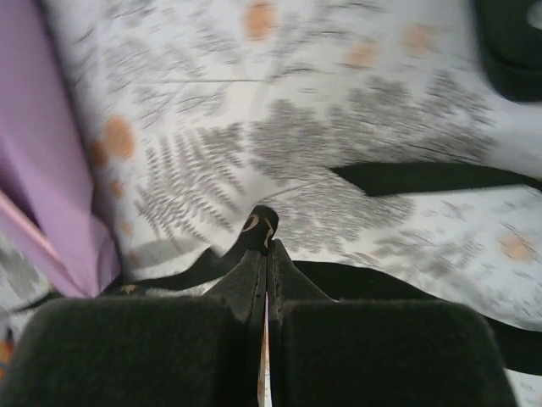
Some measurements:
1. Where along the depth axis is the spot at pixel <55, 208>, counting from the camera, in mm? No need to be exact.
302
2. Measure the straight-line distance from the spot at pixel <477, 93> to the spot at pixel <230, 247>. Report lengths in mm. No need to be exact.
200
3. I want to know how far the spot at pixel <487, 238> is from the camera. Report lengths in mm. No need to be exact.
177
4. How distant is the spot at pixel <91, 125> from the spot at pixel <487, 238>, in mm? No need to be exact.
335
